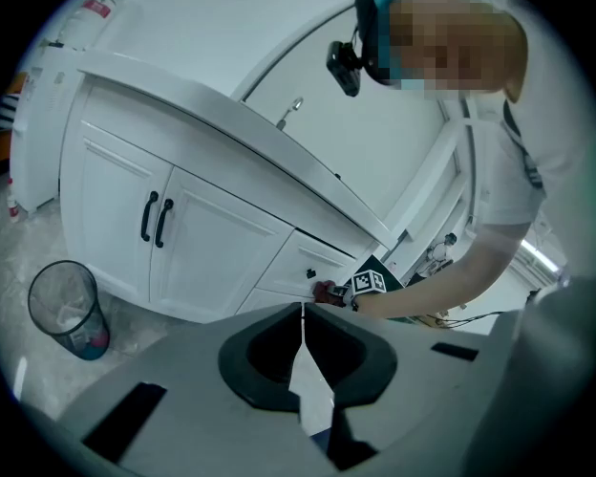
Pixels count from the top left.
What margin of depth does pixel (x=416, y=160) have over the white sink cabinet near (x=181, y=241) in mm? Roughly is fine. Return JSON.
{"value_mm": 770}
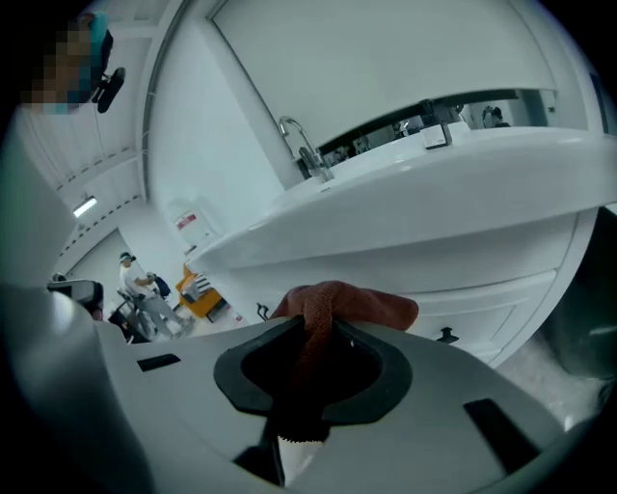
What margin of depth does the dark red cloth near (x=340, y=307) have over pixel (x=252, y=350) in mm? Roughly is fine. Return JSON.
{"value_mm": 41}
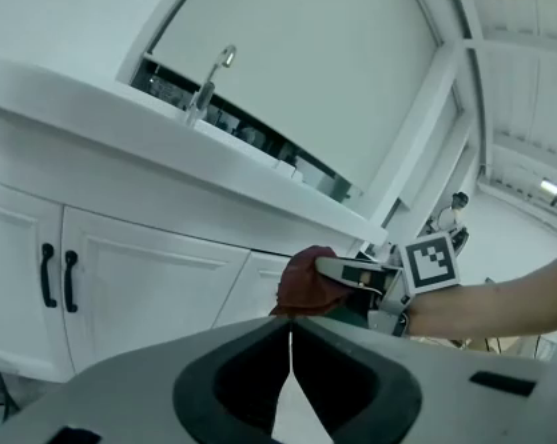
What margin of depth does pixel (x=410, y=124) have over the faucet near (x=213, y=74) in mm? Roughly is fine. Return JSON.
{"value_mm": 739}
